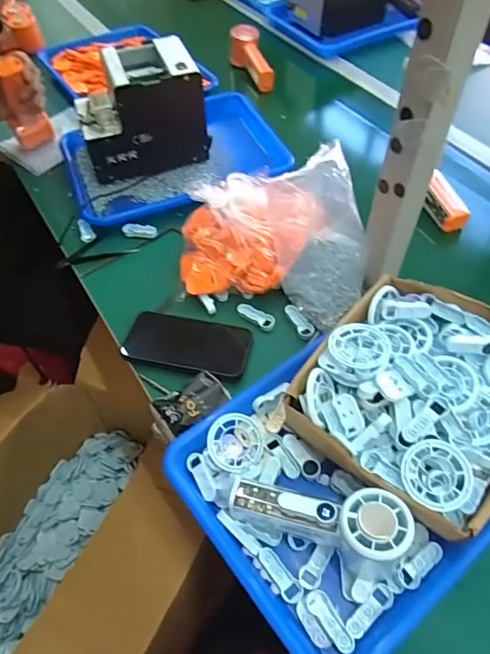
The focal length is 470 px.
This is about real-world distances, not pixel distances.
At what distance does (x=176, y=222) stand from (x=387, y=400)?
0.410 metres

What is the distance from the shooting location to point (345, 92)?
102.1 centimetres

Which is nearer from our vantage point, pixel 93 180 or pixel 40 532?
pixel 93 180

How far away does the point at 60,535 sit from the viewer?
2.709ft

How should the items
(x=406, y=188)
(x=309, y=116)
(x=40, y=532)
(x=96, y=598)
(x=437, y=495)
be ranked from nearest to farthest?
1. (x=437, y=495)
2. (x=406, y=188)
3. (x=96, y=598)
4. (x=40, y=532)
5. (x=309, y=116)

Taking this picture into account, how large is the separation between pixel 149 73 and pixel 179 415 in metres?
0.484

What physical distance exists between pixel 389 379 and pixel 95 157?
0.520m

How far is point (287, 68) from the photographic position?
3.583 feet

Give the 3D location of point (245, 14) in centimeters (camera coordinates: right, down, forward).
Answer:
(0.2, -71.9, 110.1)

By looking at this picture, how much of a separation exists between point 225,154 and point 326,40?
13.58 inches

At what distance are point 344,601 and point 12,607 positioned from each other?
618mm

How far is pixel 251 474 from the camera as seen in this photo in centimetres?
45.5

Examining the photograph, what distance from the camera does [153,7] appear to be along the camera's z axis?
65.80 inches

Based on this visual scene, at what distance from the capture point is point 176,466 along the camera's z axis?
18.17 inches

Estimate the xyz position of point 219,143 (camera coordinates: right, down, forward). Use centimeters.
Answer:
(-4.7, -33.6, 87.1)

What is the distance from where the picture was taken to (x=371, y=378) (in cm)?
44.0

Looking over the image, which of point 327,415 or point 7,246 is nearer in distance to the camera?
point 327,415

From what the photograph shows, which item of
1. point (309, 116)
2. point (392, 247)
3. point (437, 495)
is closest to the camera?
point (437, 495)

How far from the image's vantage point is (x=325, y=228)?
2.058 feet

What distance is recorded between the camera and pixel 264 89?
0.907 meters

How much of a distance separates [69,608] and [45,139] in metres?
0.706

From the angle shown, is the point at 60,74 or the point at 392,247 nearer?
the point at 392,247

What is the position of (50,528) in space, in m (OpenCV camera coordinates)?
(-0.347, 0.359, 0.834)
